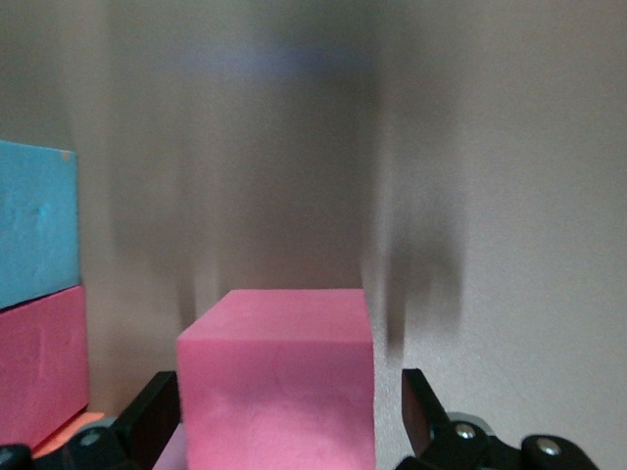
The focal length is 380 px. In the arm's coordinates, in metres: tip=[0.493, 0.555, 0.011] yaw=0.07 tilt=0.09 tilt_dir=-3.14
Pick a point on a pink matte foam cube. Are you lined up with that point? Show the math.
Pink matte foam cube: pixel (279, 378)
Going straight down, the gripper lands at: (290, 374)
Gap right in the picture: about 0.005 m (measured in the arm's xy plane; from this camera angle, the point appears left of the landing spot)
Gap up in the picture: about 0.025 m
Picture right, in the arm's axes = (cos(yaw), sin(yaw)) = (cos(0.07), sin(0.07)) = (0.998, 0.070)
Picture up, in the arm's axes = (-sin(yaw), cos(yaw)) = (-0.070, 0.998)
Move = gap right * picture right + gap up * picture up = 0.005 * (0.998, 0.070) + 0.025 * (-0.070, 0.998) = (0.003, 0.025) m
Target = tip + move = (0.493, 0.555) + (0.003, 0.025) = (0.496, 0.580) m
Length of the move = sqrt(0.003^2 + 0.025^2) = 0.025 m
Lined up (within 0.02 m)? 0.025 >= 0.02, so no
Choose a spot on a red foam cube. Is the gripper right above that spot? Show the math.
Red foam cube: pixel (40, 362)
Going straight down, the gripper lands at: (290, 374)
Gap right in the picture: about -0.100 m
Gap up in the picture: about 0.011 m
Picture right, in the arm's axes = (cos(yaw), sin(yaw)) = (cos(0.07), sin(0.07)) = (0.998, 0.070)
Picture up, in the arm's axes = (-sin(yaw), cos(yaw)) = (-0.070, 0.998)
Move = gap right * picture right + gap up * picture up = -0.100 * (0.998, 0.070) + 0.011 * (-0.070, 0.998) = (-0.101, 0.004) m
Target = tip + move = (0.493, 0.555) + (-0.101, 0.004) = (0.392, 0.559) m
Length of the move = sqrt((-0.101)^2 + 0.004^2) = 0.101 m
Lined up (within 0.02 m)? 0.101 >= 0.02, so no
